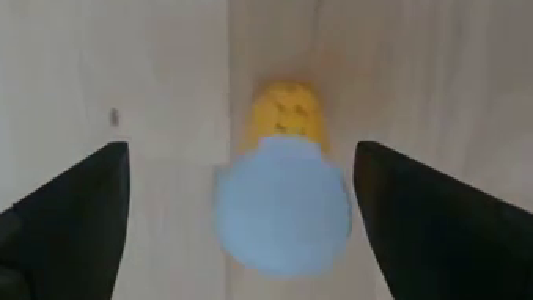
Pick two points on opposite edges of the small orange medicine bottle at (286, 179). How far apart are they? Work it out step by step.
Real size ≈ 2.3 cm
Opposite edges: (219, 179), (343, 179)
Size in pixels = 343 - 219 = 124 px
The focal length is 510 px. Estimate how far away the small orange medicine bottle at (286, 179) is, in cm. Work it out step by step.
Depth = focal length × real size / size in pixels = 510 × 2.3 / 124 = 9.5 cm
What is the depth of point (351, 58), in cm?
14.6
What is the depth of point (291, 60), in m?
0.149
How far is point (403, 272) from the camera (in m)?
0.087
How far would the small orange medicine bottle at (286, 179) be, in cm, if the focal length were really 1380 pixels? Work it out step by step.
Depth = focal length × real size / size in pixels = 1380 × 2.3 / 124 = 25.6 cm
